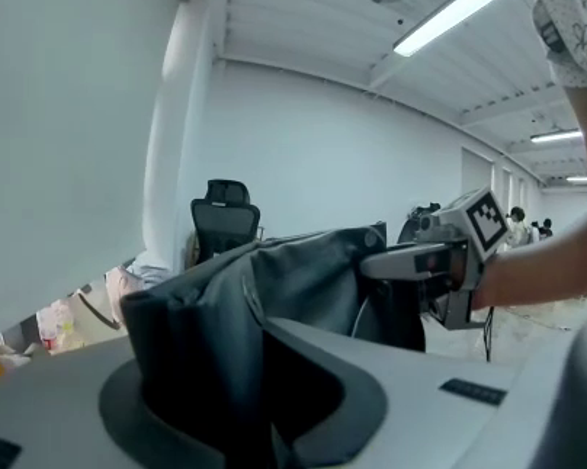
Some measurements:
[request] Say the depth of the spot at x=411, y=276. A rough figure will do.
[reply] ~24 centimeters
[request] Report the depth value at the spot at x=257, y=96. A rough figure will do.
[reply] ~223 centimeters
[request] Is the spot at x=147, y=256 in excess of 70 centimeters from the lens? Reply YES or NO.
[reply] YES
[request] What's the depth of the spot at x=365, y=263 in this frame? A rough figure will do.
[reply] ~24 centimeters
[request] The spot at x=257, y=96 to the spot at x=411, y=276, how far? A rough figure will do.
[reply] ~262 centimeters
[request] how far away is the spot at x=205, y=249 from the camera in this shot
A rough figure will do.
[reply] ~148 centimeters
